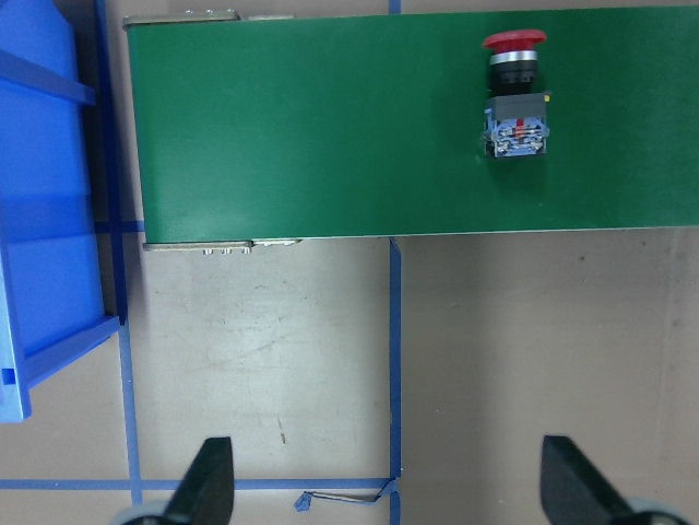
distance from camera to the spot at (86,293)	0.41 meters
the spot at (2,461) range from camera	0.46 meters
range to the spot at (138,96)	0.35 meters
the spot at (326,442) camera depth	0.46 meters
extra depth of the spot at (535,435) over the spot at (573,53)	0.11 meters
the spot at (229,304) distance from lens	0.44 meters
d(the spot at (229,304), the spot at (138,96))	0.18 meters
